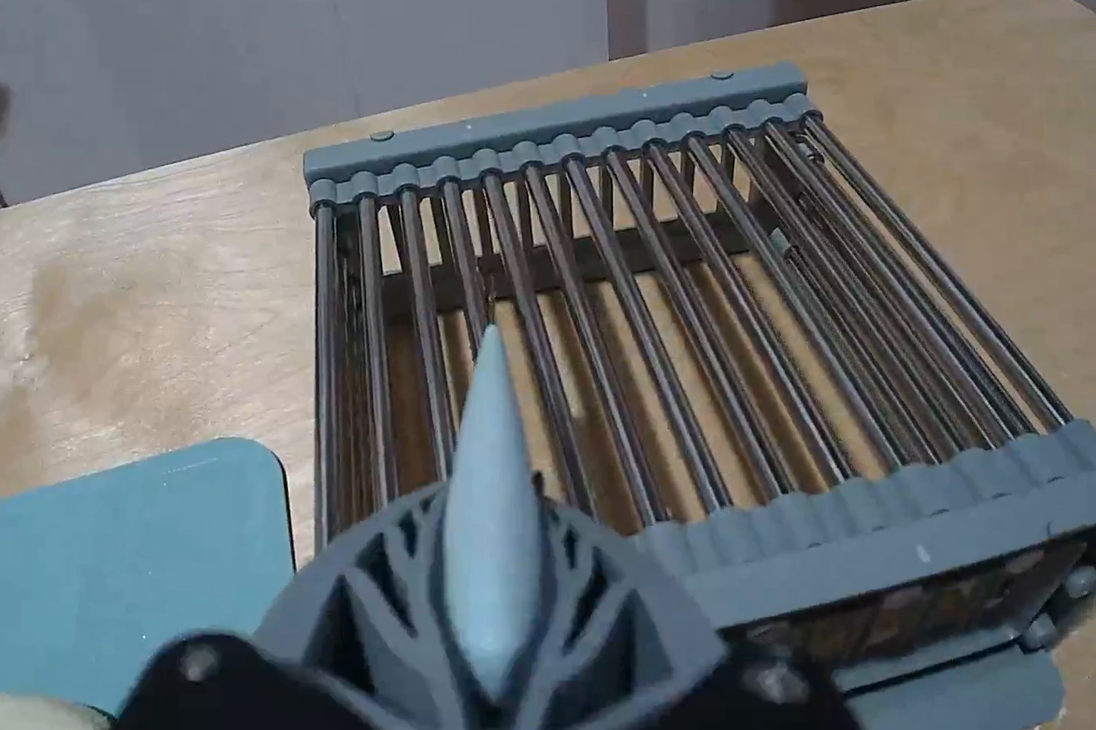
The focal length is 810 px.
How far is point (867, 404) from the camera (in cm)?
20.5
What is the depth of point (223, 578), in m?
0.289
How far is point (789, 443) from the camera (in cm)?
30.4
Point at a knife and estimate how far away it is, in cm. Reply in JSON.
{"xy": [490, 515], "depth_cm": 10.6}
